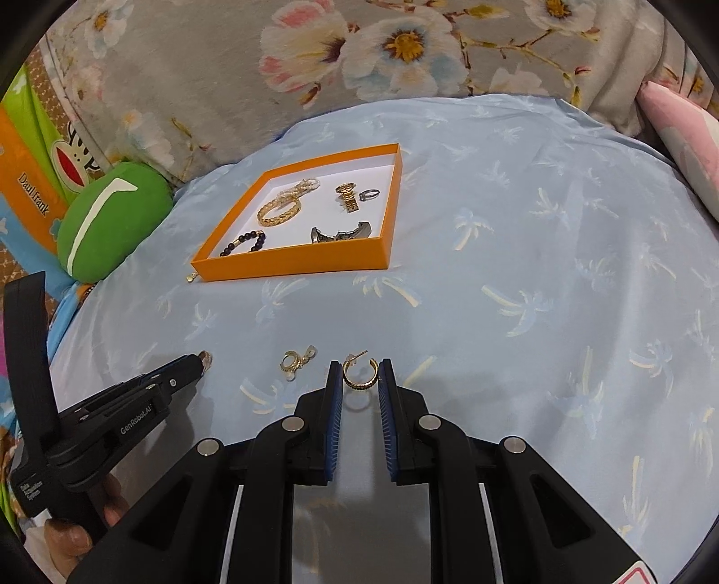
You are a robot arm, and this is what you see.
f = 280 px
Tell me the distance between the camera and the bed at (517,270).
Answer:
about 7.2 inches
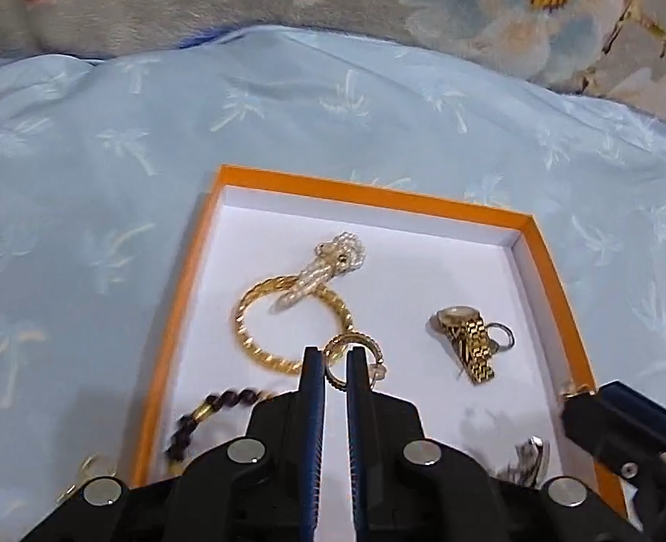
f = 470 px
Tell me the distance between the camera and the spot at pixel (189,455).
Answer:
about 7.2 inches
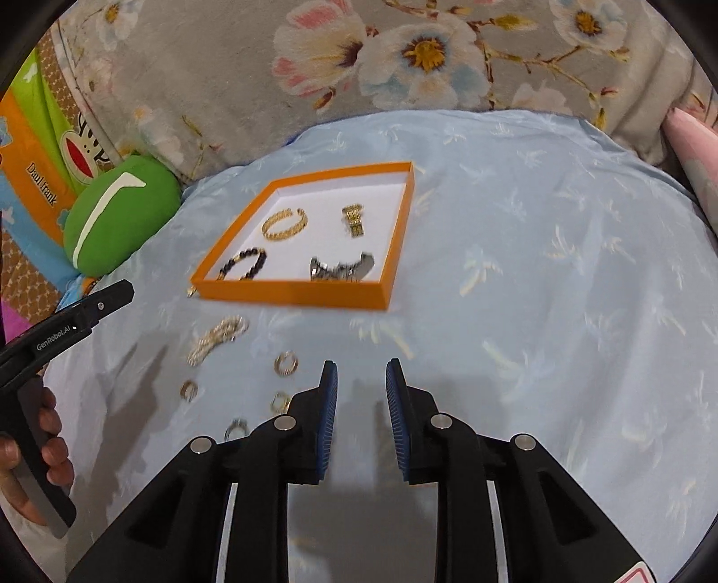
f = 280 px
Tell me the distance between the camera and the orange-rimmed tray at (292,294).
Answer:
about 8.7 inches
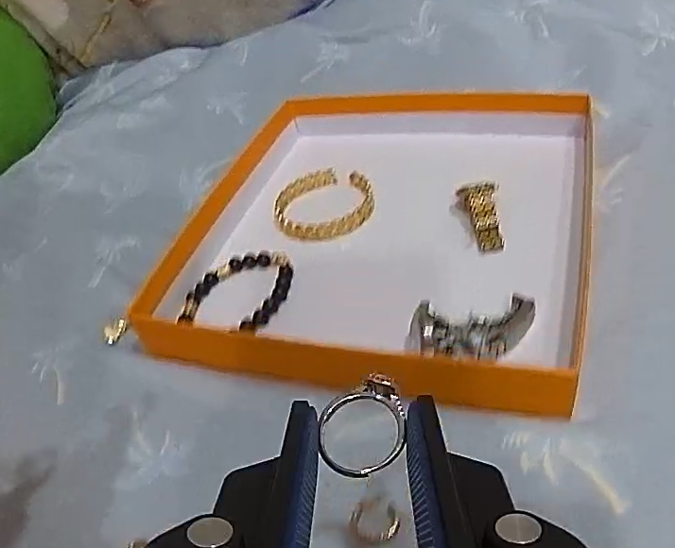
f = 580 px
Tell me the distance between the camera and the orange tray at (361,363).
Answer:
about 9.0 inches
